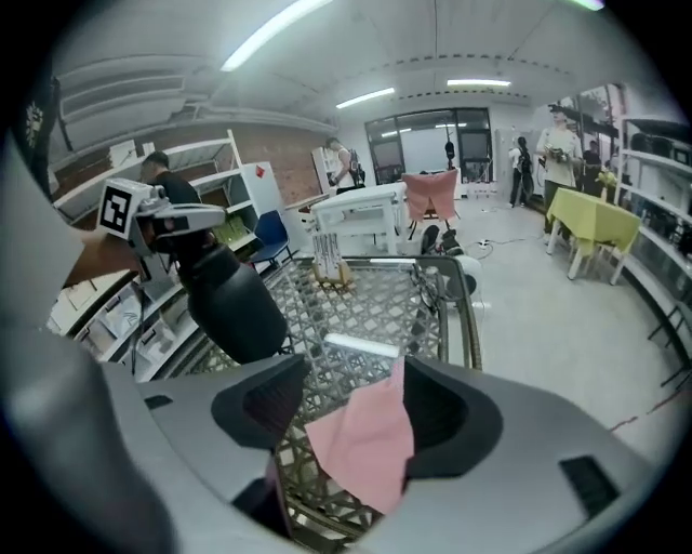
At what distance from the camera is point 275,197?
6.999 ft

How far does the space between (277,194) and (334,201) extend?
1.658 m

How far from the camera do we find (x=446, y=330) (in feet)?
0.853

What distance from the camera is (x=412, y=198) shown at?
69.95 inches

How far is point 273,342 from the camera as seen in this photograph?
27.0cm

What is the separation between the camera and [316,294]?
0.440 metres

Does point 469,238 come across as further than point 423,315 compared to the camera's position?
Yes

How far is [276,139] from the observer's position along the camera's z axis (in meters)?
2.569

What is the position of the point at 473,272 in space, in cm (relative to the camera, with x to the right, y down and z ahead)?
(69.3, -3.0, 79.4)

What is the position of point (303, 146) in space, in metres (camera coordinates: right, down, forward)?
(-1.168, -3.223, 3.284)

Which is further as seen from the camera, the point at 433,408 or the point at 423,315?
the point at 423,315

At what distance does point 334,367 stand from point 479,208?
3.981m

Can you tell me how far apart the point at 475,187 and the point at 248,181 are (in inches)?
203.24

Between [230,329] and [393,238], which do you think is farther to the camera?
[393,238]

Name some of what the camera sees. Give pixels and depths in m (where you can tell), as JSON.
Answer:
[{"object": "cloth", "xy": [369, 444]}, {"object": "black kettle", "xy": [234, 298], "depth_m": 0.215}, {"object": "white strip", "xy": [362, 345], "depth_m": 0.279}]

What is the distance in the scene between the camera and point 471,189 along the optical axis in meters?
3.505

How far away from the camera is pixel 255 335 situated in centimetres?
24.3

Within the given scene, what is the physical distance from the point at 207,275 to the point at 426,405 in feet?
0.918
